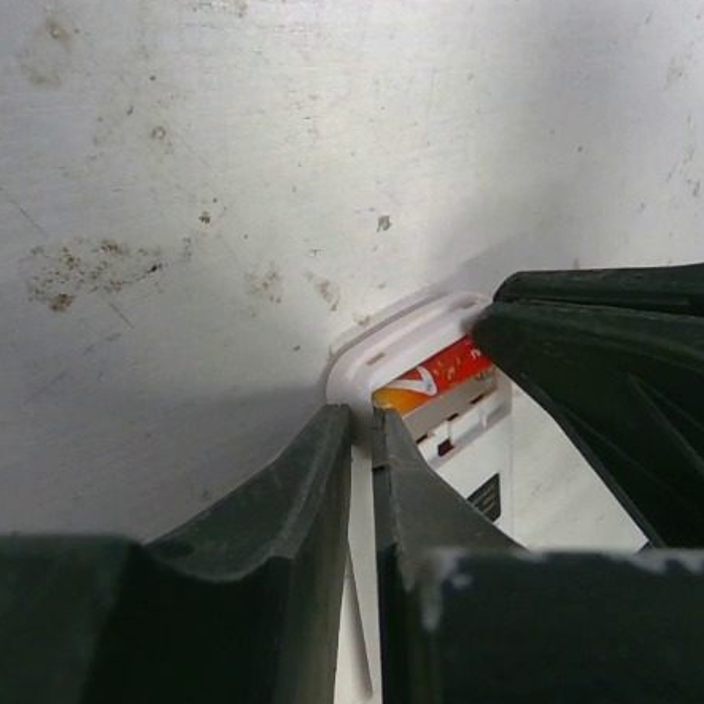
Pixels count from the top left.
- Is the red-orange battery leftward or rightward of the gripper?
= right
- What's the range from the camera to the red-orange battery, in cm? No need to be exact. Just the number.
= 18
